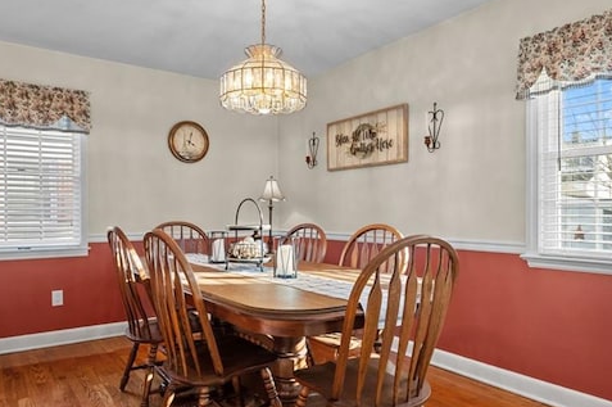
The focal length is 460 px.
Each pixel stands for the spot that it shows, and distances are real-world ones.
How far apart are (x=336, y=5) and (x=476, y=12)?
93cm

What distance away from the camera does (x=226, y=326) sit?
278cm

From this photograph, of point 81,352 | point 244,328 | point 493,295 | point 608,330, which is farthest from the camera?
point 81,352

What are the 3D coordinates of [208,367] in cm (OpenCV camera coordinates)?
(-41, 69, 191)

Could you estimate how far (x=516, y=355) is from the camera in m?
2.81

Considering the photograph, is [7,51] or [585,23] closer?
[585,23]

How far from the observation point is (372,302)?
153cm

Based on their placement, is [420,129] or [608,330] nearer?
[608,330]

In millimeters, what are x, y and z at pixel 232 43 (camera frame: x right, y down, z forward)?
(-575, -1254, 3623)

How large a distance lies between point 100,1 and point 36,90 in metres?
1.13

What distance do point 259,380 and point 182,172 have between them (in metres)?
2.38

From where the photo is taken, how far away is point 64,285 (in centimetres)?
372

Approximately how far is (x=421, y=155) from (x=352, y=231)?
0.95 meters

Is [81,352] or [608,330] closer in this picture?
[608,330]

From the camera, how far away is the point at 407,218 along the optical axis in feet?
11.6

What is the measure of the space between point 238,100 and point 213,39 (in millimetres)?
1230

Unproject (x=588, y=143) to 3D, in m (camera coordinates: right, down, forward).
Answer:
(1.53, -0.33, 2.56)

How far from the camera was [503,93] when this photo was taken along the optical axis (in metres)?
2.92

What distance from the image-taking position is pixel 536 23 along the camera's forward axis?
275 centimetres

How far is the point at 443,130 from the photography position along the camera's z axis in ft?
10.8

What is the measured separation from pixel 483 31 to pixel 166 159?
9.28 feet

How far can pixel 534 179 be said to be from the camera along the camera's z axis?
2751 millimetres

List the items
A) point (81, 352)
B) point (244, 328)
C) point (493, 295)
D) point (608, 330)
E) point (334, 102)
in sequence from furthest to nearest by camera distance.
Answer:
point (334, 102) > point (81, 352) > point (493, 295) > point (608, 330) > point (244, 328)
